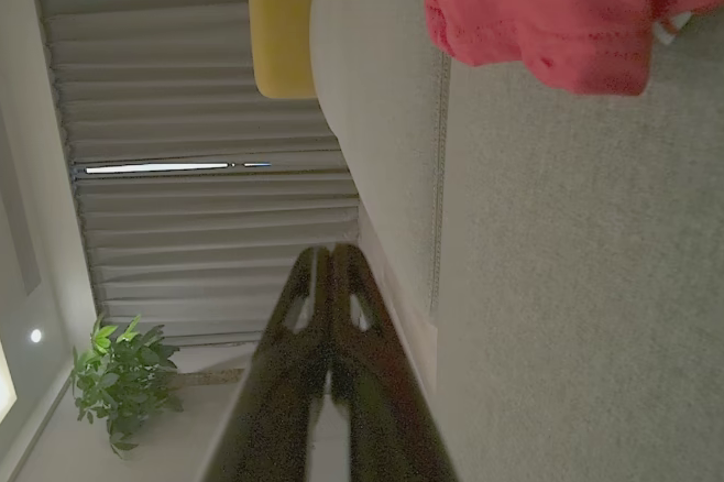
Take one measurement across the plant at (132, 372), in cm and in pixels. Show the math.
Real size ≈ 78.1 cm
Edges: (78, 416), (168, 344)
Apparent size = √((168 - 78)² + (416 - 344)²) = 115 px
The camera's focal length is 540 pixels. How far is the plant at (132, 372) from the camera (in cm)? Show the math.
Depth = focal length · real size / apparent size = 540 · 78.1 / 115 = 366.7 cm
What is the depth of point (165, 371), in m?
3.624
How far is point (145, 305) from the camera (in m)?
4.204
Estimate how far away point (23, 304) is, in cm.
368.7
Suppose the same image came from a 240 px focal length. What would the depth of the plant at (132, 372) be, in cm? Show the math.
Depth = focal length · real size / apparent size = 240 · 78.1 / 115 = 163.0 cm
